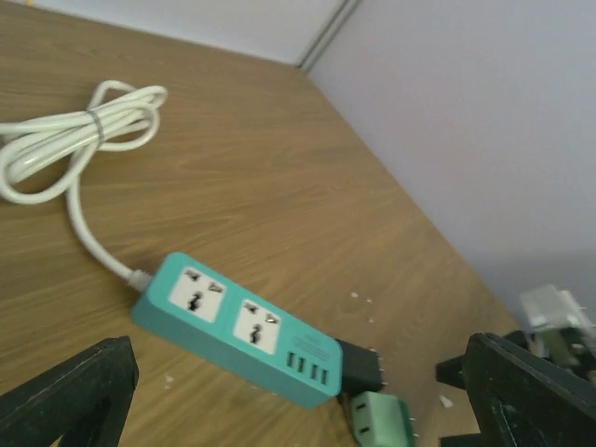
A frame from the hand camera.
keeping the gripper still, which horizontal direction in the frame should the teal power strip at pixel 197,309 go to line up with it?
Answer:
right
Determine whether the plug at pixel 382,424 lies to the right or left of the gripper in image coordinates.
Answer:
right
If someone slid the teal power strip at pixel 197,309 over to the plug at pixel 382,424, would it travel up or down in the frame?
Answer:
down
